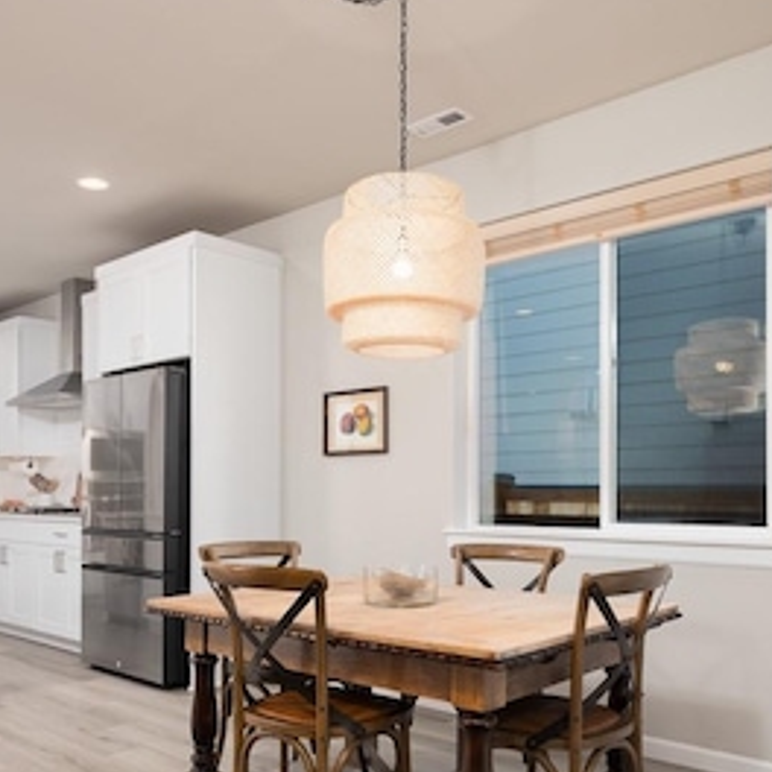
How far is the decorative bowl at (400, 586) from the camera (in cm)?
262.3
